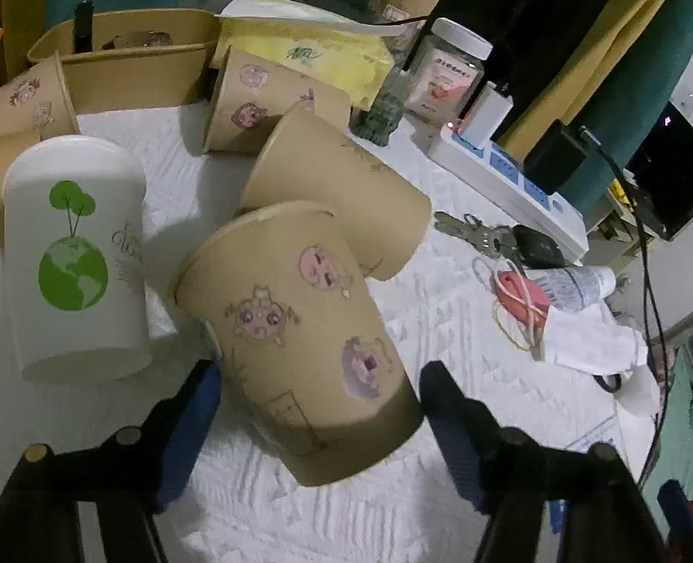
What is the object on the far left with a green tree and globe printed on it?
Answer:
It is a white paper cup.
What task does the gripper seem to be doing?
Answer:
It seems to be picking up or placing a brown paper cup.
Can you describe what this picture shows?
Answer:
A two-fingered gripper is around a brown paper cup with cartoon faces on a cluttered white-covered table, with more cups, keys, a power strip and other items nearby.
Camera distance of the white tablecloth @ column 322, row 538? Answer in centimeters. A rough figure will do. Reply in plain English.
Answer:
By my estimate, the white tablecloth @ column 322, row 538 is 12 centimetres from the camera.
